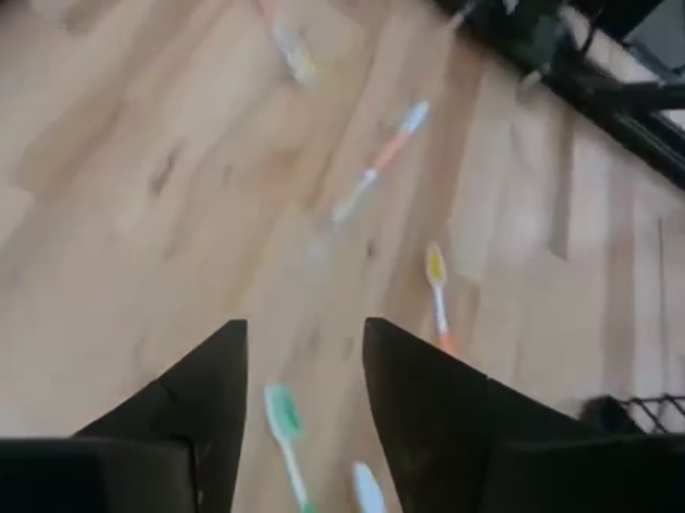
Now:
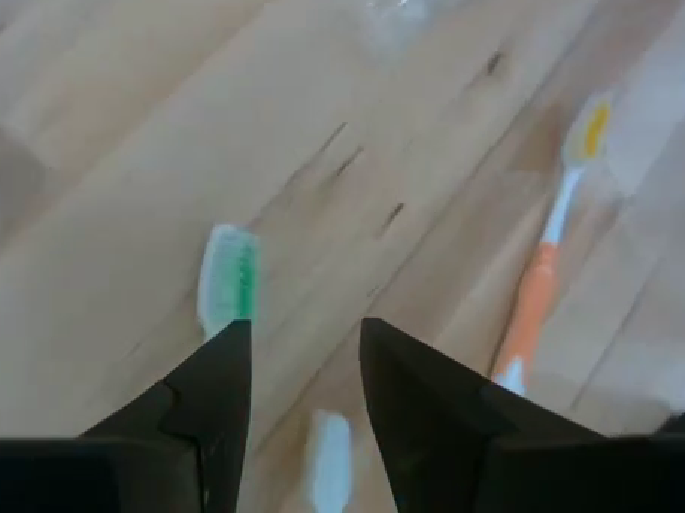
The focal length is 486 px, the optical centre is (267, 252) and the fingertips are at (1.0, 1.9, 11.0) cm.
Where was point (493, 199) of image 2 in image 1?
[399, 316]
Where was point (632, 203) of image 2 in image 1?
[483, 286]
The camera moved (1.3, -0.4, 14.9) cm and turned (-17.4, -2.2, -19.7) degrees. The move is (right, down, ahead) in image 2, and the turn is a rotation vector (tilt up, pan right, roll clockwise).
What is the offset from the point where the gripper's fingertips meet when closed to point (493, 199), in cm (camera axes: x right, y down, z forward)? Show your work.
Same point in image 1: (399, 316)
Lens distortion: small
Without the rotation = (399, 316) rotated by (17.4, 2.2, 19.7) degrees = (414, 215)
Parallax in x = 414 − 493 = -79 px
Pixels from centre = 414 − 267 = 147 px
Depth = (focal length × move right − pixels from centre × move ahead) ÷ parallax = (486 × 1.3 − 147 × 14.9) ÷ (-79) = (631.8 − 2190.3) ÷ (-79) = -1558.5 ÷ (-79) = 19.7 cm
Right of the camera = (x − centre x) × depth ÷ focal length = (493 − 267) × 19.7 ÷ 486 = 9.2 cm
Down from the camera = (y − centre y) × depth ÷ focal length = (199 − 252) × 19.7 ÷ 486 = -2.1 cm
Offset = (right, down, depth) − fingertips = (9.2, -2.1, 19.7) − (1.0, 1.9, 11.0) = (8.2, -4.0, 8.7) cm
Would the fingertips close on that exact spot? no
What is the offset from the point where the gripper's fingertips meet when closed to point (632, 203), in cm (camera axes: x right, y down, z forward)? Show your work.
Same point in image 1: (483, 286)
Lens distortion: small
Without the rotation = (483, 286) rotated by (17.4, 2.2, 19.7) degrees = (507, 215)
Parallax in x = 507 − 632 = -125 px
Pixels from centre = 507 − 267 = 240 px
Depth = (focal length × move right − pixels from centre × move ahead) ÷ parallax = (486 × 1.3 − 240 × 14.9) ÷ (-125) = (631.8 − 3576) ÷ (-125) = -2944.2 ÷ (-125) = 23.6 cm
Right of the camera ≈ 18.0 cm
Down from the camera ≈ -2.4 cm
Offset = (right, down, depth) − fingertips = (18.0, -2.4, 23.6) − (1.0, 1.9, 11.0) = (17.0, -4.3, 12.6) cm
Would the fingertips close on that exact spot? no
